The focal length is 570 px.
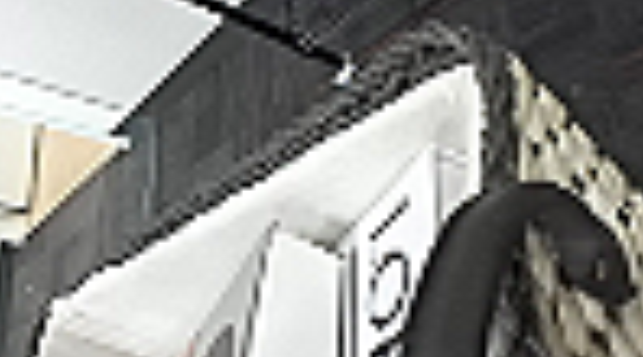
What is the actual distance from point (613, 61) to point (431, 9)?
1.301ft

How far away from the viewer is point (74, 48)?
163.2cm

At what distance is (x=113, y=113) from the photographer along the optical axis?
1.937 meters

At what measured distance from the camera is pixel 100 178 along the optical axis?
7.489ft

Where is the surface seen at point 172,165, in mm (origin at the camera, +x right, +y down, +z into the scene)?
(-484, -41, 1826)

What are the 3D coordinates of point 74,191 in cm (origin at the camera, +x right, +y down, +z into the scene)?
(-109.4, 5.8, 248.7)

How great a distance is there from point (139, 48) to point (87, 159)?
1011mm

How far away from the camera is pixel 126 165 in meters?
2.108

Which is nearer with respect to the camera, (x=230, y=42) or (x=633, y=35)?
(x=633, y=35)

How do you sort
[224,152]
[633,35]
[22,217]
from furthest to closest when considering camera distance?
[22,217], [224,152], [633,35]

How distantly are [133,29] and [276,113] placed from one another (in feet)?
1.651

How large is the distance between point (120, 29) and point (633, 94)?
130.5 cm

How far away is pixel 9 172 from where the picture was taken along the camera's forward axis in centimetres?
292.2

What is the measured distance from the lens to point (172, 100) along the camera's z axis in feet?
6.237

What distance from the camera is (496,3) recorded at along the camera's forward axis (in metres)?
1.026

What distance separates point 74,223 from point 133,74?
939 mm

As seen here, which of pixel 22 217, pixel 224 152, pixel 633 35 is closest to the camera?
pixel 633 35

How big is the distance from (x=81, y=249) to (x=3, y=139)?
1.069 meters

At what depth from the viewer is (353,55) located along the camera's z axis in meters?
1.286

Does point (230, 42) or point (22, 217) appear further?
point (22, 217)

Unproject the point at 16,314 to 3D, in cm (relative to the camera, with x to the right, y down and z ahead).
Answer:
(-150.6, 67.4, 274.0)

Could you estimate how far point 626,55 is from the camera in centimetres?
83.5
